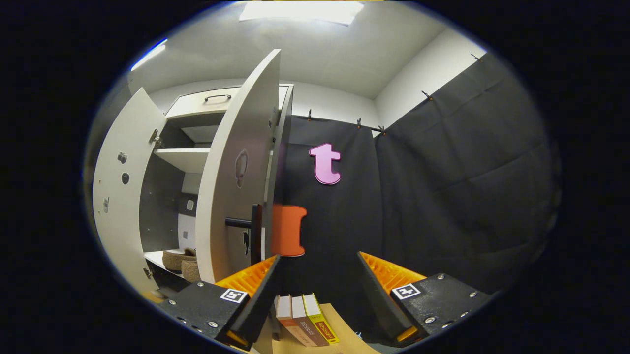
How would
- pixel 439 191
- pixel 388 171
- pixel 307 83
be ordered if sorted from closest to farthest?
pixel 439 191 → pixel 388 171 → pixel 307 83

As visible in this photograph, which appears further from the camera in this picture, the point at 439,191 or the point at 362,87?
the point at 362,87

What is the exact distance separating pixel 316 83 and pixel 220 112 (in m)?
1.756

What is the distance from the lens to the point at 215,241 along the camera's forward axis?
4.23 inches

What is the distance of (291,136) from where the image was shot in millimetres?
933

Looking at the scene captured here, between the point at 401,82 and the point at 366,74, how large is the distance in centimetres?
44.9

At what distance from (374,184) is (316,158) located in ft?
1.288

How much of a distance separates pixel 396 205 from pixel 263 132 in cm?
78.8

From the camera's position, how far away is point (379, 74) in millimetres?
1404

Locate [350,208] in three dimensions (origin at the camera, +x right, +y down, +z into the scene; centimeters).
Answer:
(18.7, 17.3, 83.4)

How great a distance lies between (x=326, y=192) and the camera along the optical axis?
849mm

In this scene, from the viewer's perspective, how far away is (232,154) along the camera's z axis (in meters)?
0.144

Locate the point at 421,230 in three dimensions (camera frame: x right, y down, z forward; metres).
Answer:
(0.486, 0.262, 0.571)

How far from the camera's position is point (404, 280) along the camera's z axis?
7.6 centimetres

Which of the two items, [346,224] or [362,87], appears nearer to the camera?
[346,224]

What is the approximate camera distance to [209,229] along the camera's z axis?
3.92 inches

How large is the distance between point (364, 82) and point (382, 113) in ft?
1.785

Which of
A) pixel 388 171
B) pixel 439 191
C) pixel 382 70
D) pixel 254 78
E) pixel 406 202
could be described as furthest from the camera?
pixel 382 70

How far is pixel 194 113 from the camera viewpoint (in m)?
0.384

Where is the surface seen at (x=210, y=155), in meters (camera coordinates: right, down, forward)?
(-0.096, -0.027, 0.118)

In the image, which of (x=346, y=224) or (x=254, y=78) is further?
(x=346, y=224)

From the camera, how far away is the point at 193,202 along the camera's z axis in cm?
56.3

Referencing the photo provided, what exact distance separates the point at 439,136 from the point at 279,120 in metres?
0.700
